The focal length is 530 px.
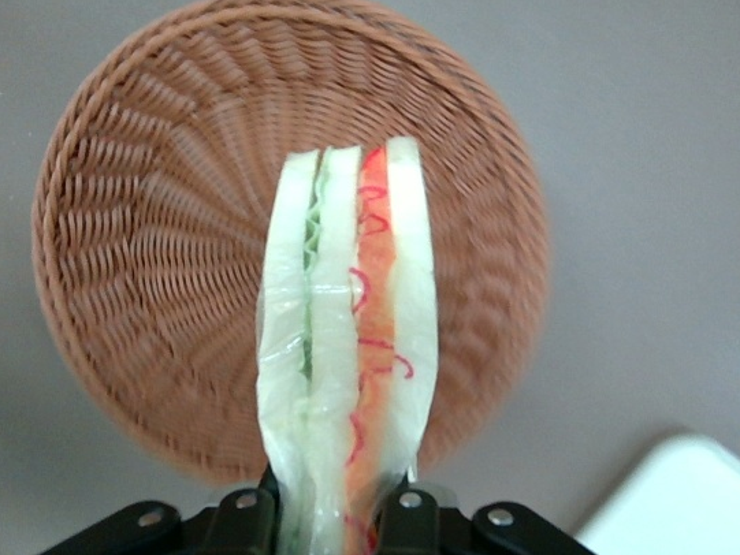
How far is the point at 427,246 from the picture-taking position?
0.507ft

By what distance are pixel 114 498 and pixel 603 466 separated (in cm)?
35.7

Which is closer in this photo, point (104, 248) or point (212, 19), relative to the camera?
point (212, 19)

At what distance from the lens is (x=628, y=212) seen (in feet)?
1.114

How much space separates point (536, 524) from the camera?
0.345 feet

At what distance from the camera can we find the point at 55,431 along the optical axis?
15.02 inches

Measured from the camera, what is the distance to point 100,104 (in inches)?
11.33

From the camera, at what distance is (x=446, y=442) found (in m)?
0.310

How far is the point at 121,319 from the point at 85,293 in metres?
0.027

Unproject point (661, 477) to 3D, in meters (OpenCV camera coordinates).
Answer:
(0.208, 0.143, 0.367)

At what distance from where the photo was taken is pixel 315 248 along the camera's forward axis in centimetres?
15.1

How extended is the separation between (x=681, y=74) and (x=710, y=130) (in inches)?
1.57

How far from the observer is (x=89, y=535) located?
10.5 centimetres

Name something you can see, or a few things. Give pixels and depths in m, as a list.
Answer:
- cream-beige tray (709, 521): 0.372 m
- sandwich (346, 364): 0.135 m
- round reddish-brown wicker basket (148, 241): 0.344 m

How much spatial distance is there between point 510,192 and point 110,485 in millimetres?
348

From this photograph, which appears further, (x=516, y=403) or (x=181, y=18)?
(x=516, y=403)

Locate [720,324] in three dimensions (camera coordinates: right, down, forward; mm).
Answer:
(237, 32, 350)

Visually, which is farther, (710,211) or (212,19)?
(710,211)
